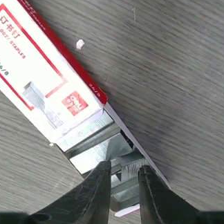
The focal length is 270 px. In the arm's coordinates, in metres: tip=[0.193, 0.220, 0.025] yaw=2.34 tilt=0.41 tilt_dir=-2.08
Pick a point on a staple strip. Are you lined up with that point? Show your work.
Staple strip: pixel (126, 167)
Spot straight below the gripper: (124, 166)
Offset right in the picture ≈ 0.001 m
Offset up in the picture ≈ 0.000 m
Picture right, in the arm's axes = (cos(yaw), sin(yaw)) = (cos(2.34), sin(2.34)) = (-0.696, 0.718)
Picture up, in the arm's axes = (-sin(yaw), cos(yaw)) = (-0.718, -0.696)
Move = offset right × picture right + offset up × picture up = 0.001 × (-0.696, 0.718) + 0.000 × (-0.718, -0.696) = (-0.001, 0.001) m
New position = tip + move = (0.193, 0.220) + (-0.001, 0.001) = (0.192, 0.221) m
Length of the move = √((-0.001)² + 0.001²) = 0.001 m
Lined up (within 0.02 m)? 0.001 < 0.02, so yes
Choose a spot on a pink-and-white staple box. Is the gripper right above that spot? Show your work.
Pink-and-white staple box: pixel (27, 68)
Spot straight below the gripper: (124, 166)
Offset right in the picture ≈ -0.045 m
Offset up in the picture ≈ 0.054 m
Picture right, in the arm's axes = (cos(yaw), sin(yaw)) = (cos(2.34), sin(2.34)) = (-0.696, 0.718)
Picture up, in the arm's axes = (-sin(yaw), cos(yaw)) = (-0.718, -0.696)
Move = offset right × picture right + offset up × picture up = -0.045 × (-0.696, 0.718) + 0.054 × (-0.718, -0.696) = (-0.007, -0.070) m
New position = tip + move = (0.193, 0.220) + (-0.007, -0.070) = (0.186, 0.150) m
Length of the move = √((-0.007)² + (-0.070)²) = 0.070 m
Lined up (within 0.02 m)? 0.070 ≥ 0.02, so no
